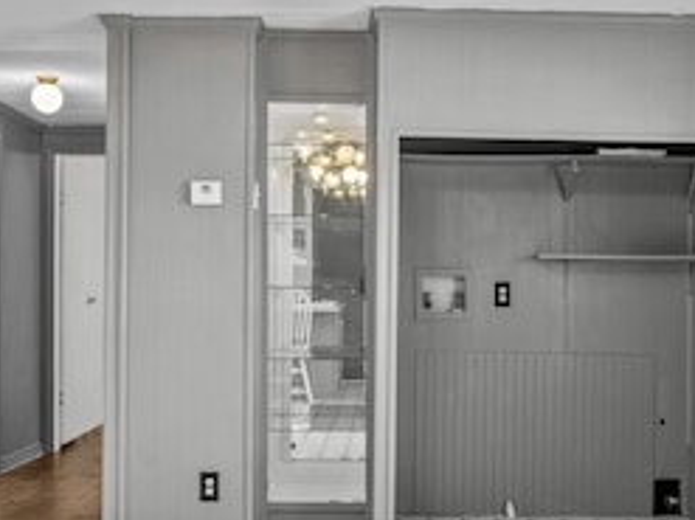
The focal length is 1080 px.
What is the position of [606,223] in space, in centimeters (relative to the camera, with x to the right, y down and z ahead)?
(151, -21, 621)

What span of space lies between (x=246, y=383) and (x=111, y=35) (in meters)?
1.85

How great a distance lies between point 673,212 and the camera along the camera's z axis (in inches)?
244

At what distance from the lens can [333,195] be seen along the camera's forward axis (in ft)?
19.1

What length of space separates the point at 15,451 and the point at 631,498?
4.60 metres

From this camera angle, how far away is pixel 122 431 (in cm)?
548

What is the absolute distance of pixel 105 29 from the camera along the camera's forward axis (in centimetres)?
570

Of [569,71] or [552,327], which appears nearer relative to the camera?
[569,71]

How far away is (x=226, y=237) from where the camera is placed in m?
5.55

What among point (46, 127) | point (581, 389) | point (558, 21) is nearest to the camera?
point (558, 21)

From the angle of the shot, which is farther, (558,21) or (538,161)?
(538,161)

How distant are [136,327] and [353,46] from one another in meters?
1.84

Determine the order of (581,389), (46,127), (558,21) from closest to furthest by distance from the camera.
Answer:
(558,21) < (581,389) < (46,127)

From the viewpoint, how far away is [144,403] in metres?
5.49

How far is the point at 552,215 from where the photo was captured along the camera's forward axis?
624 cm

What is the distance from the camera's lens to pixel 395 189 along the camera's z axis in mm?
5310

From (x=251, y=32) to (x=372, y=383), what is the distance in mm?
1860

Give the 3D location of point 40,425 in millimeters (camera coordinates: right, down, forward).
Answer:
(-2412, 1327, 8749)

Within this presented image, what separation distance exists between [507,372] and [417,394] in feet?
1.76

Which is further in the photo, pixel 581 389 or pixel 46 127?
pixel 46 127

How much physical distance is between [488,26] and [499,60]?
0.17 meters

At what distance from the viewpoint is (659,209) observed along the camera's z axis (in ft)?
20.3

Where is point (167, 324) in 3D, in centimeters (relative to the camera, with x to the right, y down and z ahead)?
(-89, 33, 552)
